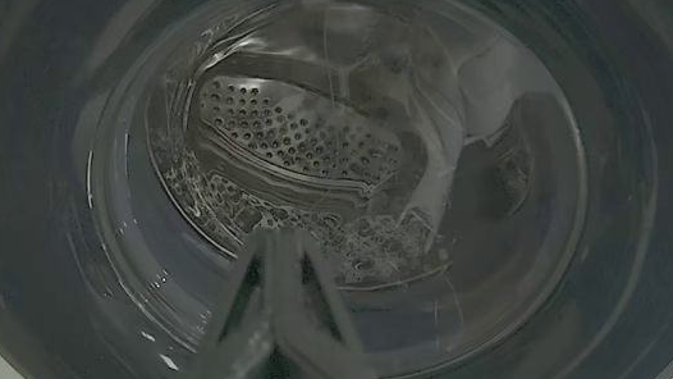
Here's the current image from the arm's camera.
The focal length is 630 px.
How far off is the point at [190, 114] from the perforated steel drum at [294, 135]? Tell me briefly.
0.069 meters
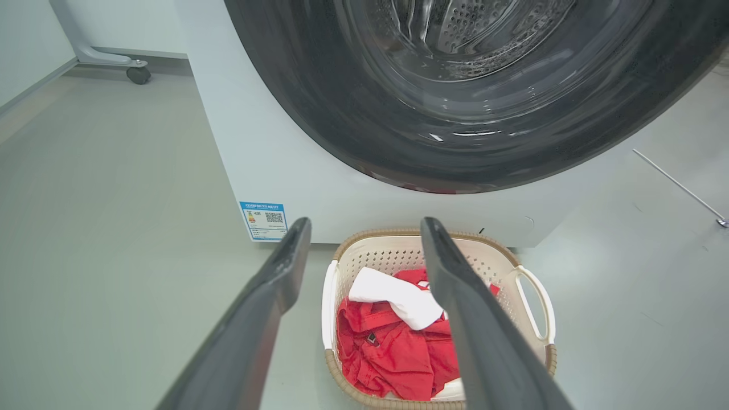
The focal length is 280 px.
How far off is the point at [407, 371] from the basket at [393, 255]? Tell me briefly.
0.171 meters
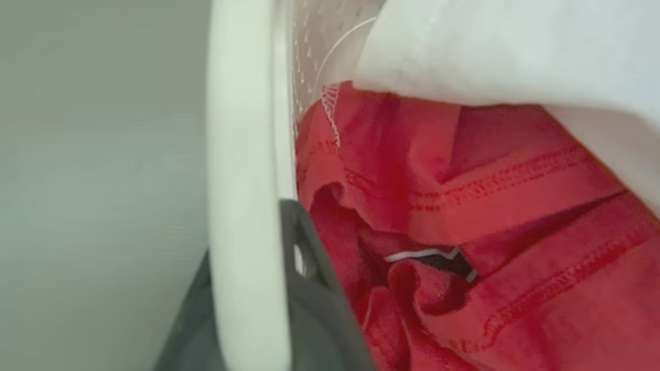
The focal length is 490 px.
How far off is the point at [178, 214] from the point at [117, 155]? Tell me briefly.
0.060 meters
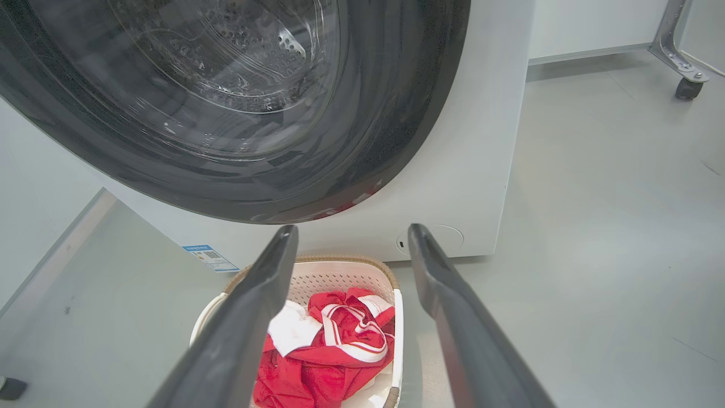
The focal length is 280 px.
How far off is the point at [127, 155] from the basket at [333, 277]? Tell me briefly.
0.336 meters
